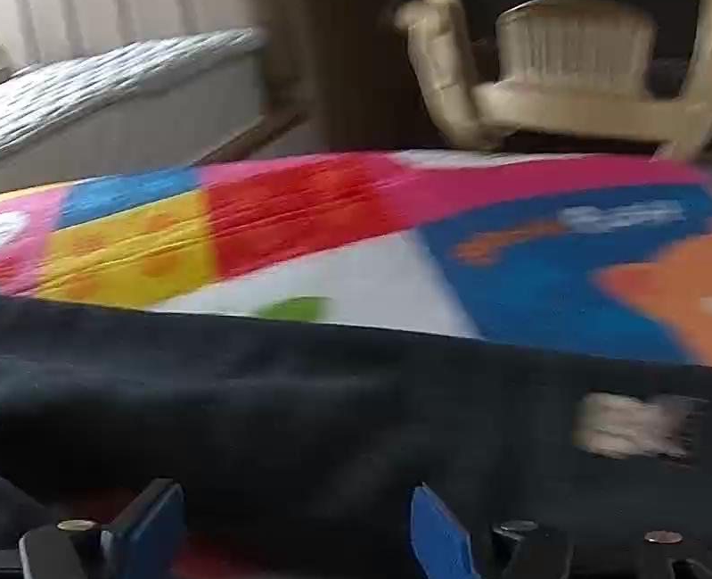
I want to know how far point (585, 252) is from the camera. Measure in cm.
27.3 centimeters.
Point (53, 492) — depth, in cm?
17.5 centimeters.
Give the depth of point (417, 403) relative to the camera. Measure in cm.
20.3 centimeters.
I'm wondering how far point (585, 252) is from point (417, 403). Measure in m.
0.118 meters.
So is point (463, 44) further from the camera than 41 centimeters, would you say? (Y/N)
Y.
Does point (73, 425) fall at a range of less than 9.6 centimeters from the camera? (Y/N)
N.
